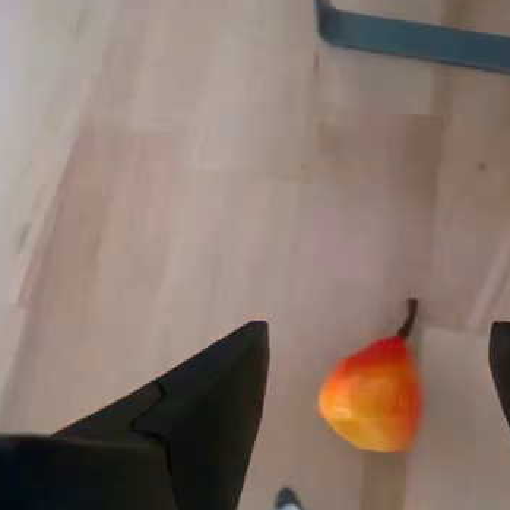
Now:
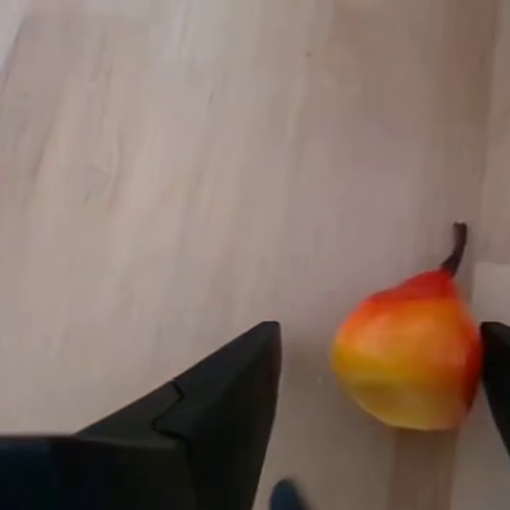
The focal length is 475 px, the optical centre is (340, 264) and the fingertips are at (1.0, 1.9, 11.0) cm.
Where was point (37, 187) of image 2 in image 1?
[94, 269]
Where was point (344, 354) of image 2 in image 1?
[327, 400]
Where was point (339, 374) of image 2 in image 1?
[324, 413]
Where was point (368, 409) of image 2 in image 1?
[344, 437]
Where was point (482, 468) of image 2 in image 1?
[426, 477]
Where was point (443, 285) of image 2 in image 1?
[394, 353]
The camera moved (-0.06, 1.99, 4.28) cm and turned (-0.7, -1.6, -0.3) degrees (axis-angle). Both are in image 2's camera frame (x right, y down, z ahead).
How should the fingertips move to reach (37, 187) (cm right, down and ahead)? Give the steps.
In image 1: (94, 269)
Lens distortion: small
Without the rotation = (94, 269) rotated by (0.7, 1.6, 0.3) degrees = (111, 262)
Shift in y = 262 - 187 = 75 px
Pixels from centre = 262 - 264 = -2 px
Depth = (focal length * move down - pixels from centre * move ahead) / shift = (475 * 1.99 - (-2) * 4.28) / 75 = (945.25 - (-8.56)) / 75 = 953.81 / 75 = 12.7 cm
Right of the camera = (x - centre x) * depth / focal length = (37 - 340) * 12.7 / 475 = -8.1 cm
Down from the camera = (y - centre y) * depth / focal length = (187 - 264) * 12.7 / 475 = -2.1 cm
Offset = (right, down, depth) - fingertips = (-8.1, -2.1, 12.7) - (1.0, 1.9, 11.0) = (-9.1, -4.0, 1.7) cm
Is that point where the fingertips would close? no
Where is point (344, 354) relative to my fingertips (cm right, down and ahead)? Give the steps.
In image 1: (327, 400)
Lens distortion: small
Without the rotation = (327, 400) rotated by (0.7, 1.6, 0.3) degrees = (340, 394)
Shift in y = 394 - 354 = 40 px
Pixels from centre = 394 - 264 = 130 px
Depth = (focal length * move down - pixels from centre * move ahead) / shift = (475 * 1.99 - 130 * 4.28) / 40 = (945.25 - 556.4) / 40 = 388.85 / 40 = 9.7 cm
Right of the camera = (x - centre x) * depth / focal length = (344 - 340) * 9.7 / 475 = 0.1 cm
Down from the camera = (y - centre y) * depth / focal length = (354 - 264) * 9.7 / 475 = 1.8 cm
Offset = (right, down, depth) - fingertips = (0.1, 1.8, 9.7) - (1.0, 1.9, 11.0) = (-0.9, -0.1, -1.3) cm
Is that point where the fingertips would close? yes
